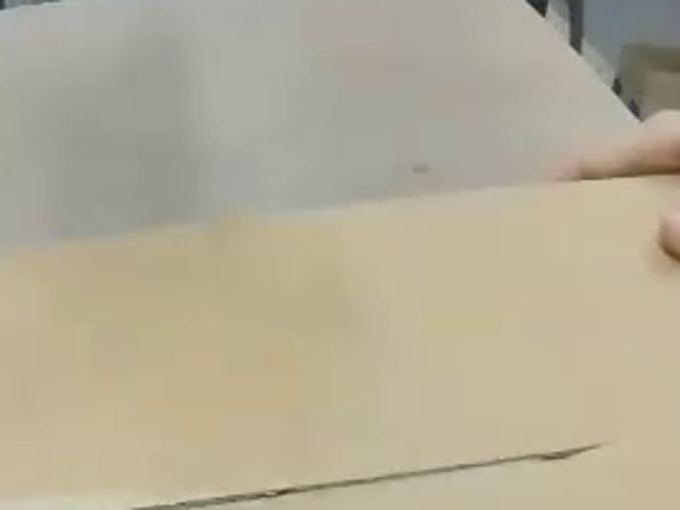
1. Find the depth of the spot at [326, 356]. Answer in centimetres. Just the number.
26.2
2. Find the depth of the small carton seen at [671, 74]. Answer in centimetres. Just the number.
206.2
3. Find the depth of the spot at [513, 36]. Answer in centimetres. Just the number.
67.7
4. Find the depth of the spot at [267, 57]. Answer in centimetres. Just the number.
63.8
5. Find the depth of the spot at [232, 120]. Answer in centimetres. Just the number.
56.8
